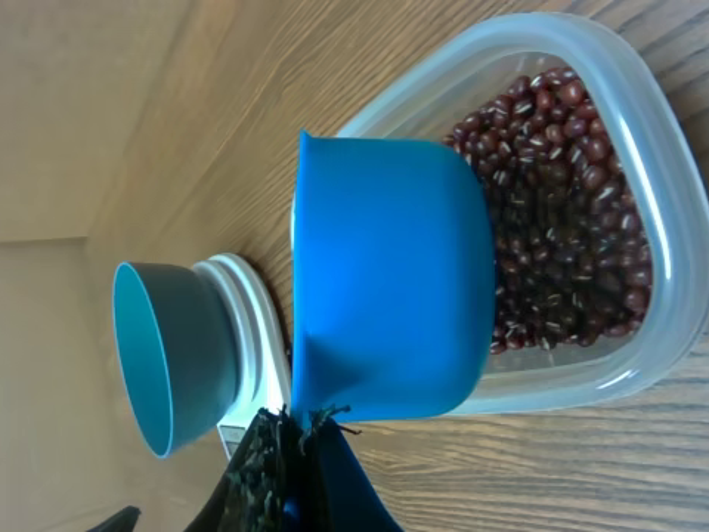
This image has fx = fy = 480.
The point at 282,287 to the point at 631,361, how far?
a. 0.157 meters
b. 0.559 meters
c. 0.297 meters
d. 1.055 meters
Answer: c.
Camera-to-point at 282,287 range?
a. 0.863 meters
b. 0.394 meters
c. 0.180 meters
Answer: b.
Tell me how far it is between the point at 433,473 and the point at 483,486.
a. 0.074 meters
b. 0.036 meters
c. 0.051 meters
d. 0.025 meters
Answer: b.
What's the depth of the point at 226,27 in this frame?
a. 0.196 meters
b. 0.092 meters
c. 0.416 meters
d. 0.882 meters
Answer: c.
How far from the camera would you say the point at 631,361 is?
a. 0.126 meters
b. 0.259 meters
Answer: a.
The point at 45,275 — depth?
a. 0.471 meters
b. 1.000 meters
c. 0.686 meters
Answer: b.
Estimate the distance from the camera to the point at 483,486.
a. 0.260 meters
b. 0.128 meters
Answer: a.
